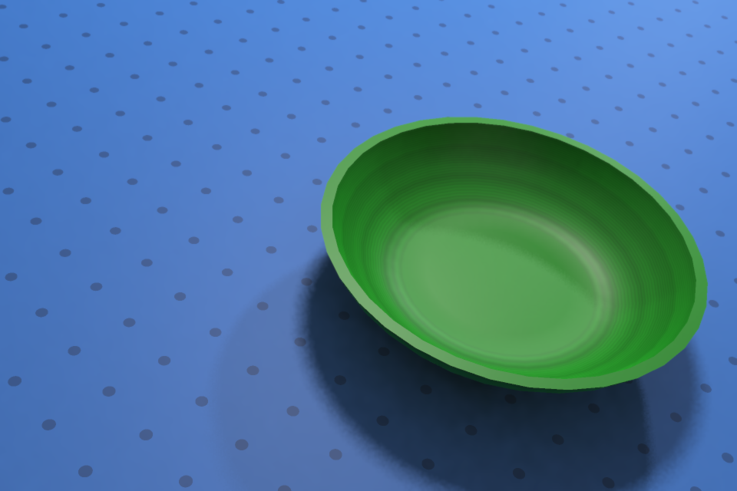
I need to know: is the bowl @ <513, 255> over 44 cm from the camera? Answer yes or no. Answer: No.
Roughly how far is the spot at <496, 113> from the bowl @ <513, 255> in the actual scene (cm)? Answer in a sentence. Answer: The distance of the spot at <496, 113> from the bowl @ <513, 255> is about 7.6 cm.
Which one is closer up, the spot at <62, 327> or the spot at <708, 81>? Answer in a sentence. Answer: Looking at the spot at <62, 327> and the spot at <708, 81>, what sits nearer the lens is the spot at <62, 327>.
The spot at <652, 250> vs the spot at <496, 113>: is the first one farther from the camera? Answer yes or no. Answer: No.
If I'm looking through this camera, how far away is the spot at <563, 209> (cm)? Answer in a sentence. Answer: The z-distance from the camera to the spot at <563, 209> is 26.7 cm.
